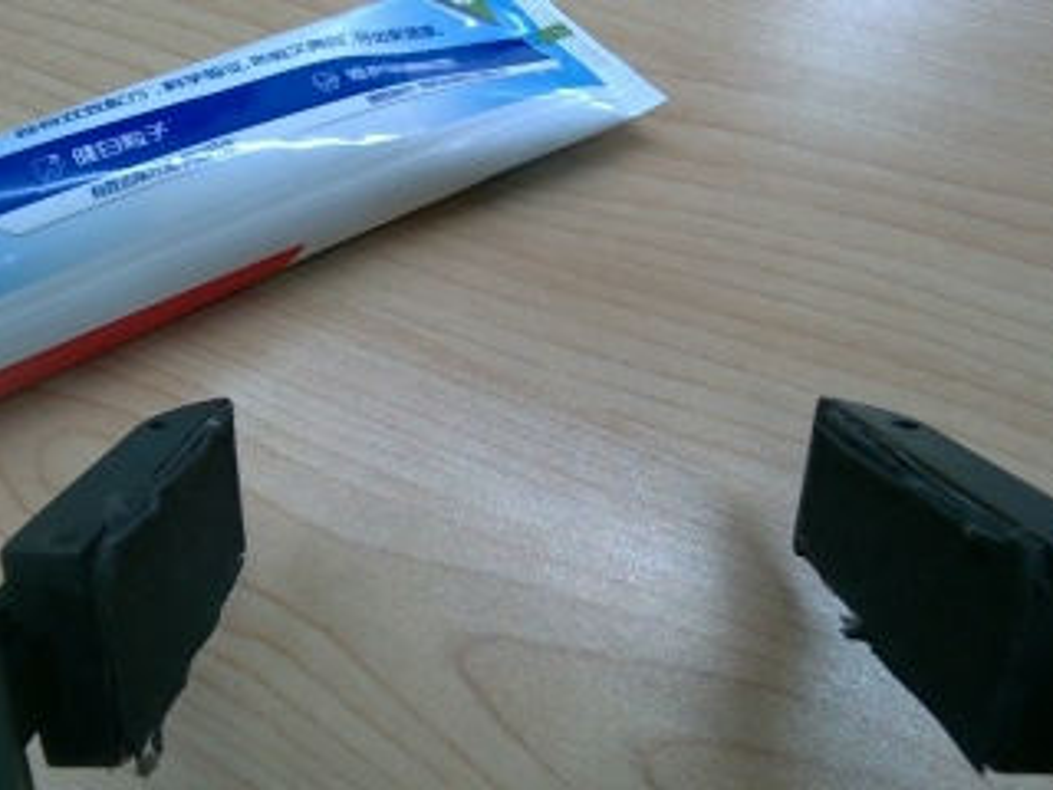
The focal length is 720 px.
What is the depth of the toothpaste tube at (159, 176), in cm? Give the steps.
Physical size ≈ 3.8 cm
Edge pixels: (122, 90), (213, 301)
Size in pixels = √((213 − 122)² + (301 − 90)²) = 230 px
Distance = focal length × physical size ÷ size in pixels = 720 × 3.8 ÷ 230 = 11.9 cm
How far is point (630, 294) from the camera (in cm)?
13.3
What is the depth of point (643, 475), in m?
0.117
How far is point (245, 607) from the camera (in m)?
0.111
